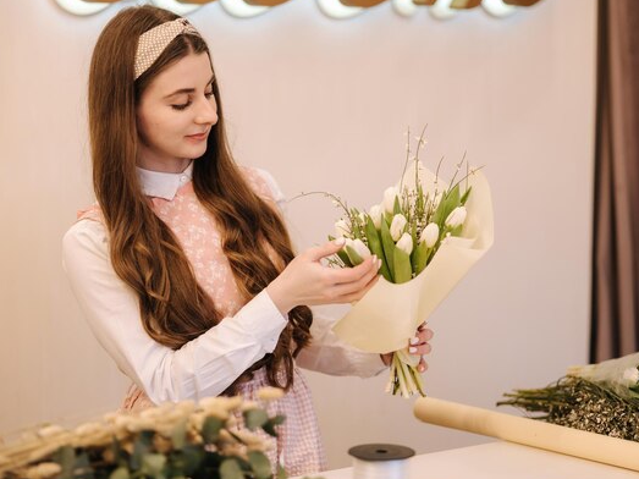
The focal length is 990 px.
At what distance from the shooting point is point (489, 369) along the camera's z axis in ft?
12.9

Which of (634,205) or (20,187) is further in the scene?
(634,205)

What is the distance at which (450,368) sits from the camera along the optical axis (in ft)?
12.6

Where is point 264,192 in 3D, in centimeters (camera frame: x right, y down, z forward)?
(-13, -11, 243)

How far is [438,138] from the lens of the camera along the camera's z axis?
377 centimetres

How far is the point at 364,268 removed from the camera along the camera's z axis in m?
1.94

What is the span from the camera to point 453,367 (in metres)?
3.84

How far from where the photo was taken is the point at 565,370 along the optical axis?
13.4 feet

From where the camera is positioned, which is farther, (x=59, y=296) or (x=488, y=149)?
(x=488, y=149)

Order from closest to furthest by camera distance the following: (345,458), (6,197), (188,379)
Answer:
1. (188,379)
2. (6,197)
3. (345,458)

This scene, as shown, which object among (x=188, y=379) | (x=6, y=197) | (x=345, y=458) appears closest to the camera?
(x=188, y=379)

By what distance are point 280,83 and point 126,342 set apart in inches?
62.7

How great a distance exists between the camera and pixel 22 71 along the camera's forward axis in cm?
302

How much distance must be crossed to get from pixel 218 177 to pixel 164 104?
27cm

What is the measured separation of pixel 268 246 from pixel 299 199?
1200 millimetres

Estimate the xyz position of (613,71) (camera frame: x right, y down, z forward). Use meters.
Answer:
(1.18, -0.67, 4.02)

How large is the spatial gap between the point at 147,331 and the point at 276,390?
96 centimetres

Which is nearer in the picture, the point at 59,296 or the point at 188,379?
the point at 188,379

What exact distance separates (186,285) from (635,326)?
2519 millimetres

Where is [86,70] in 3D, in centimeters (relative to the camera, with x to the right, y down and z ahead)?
(-72, -52, 307)

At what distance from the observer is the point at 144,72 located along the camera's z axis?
2112 millimetres

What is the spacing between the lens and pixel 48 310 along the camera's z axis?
311 cm

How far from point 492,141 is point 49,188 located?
1.73m
